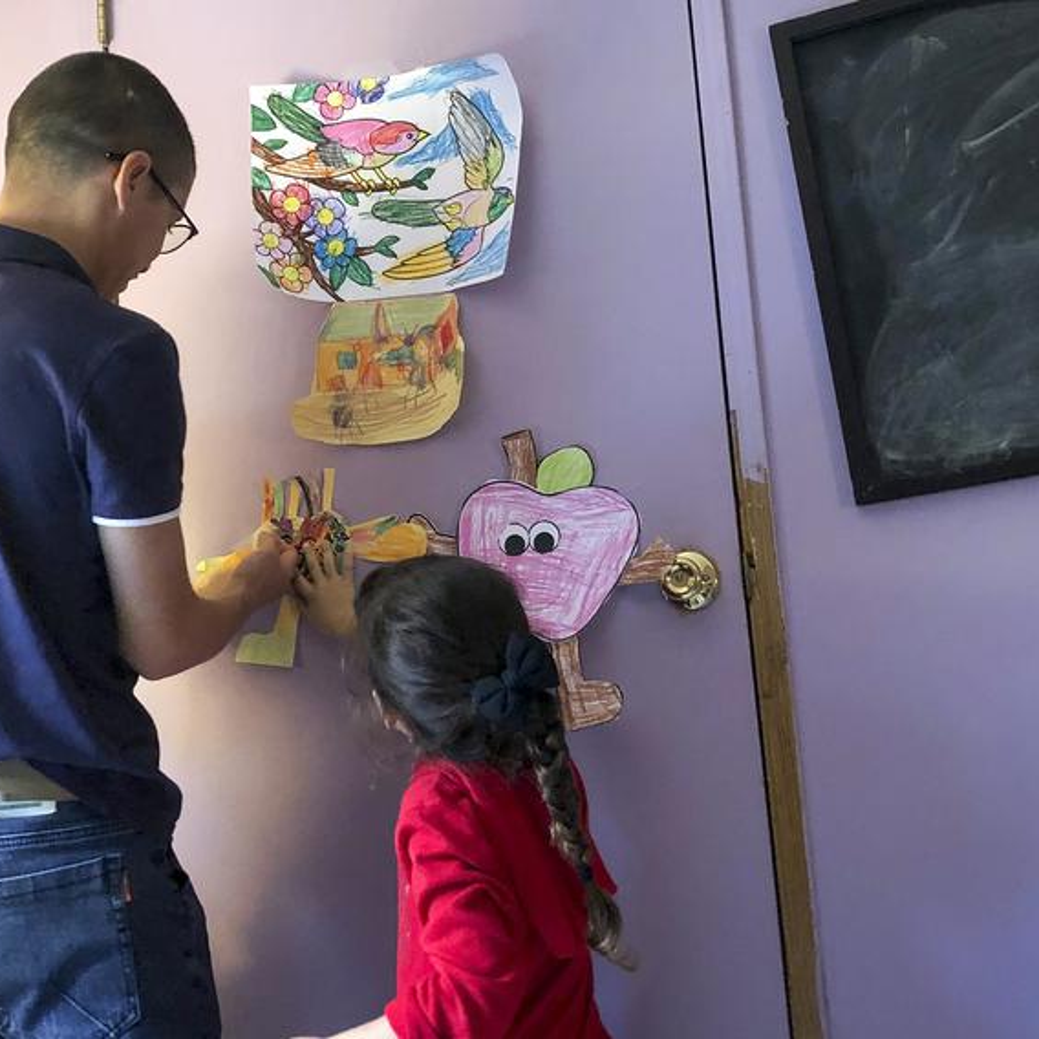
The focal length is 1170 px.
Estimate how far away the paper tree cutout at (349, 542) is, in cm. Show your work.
Edge pixels: (243, 665), (417, 517)
Real span ≈ 25.9 cm
Apparent span = √((417 - 243)² + (665 - 517)²) = 228 px
Distance = focal length × real span / apparent span = 1170 × 25.9 / 228 = 132.9 cm
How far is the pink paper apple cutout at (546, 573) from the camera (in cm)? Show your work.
Edge pixels: (461, 504), (625, 705)
Real span ≈ 27.8 cm
Apparent span = √((625 - 461)² + (705 - 504)²) = 259 px
Distance = focal length × real span / apparent span = 1170 × 27.8 / 259 = 125.6 cm
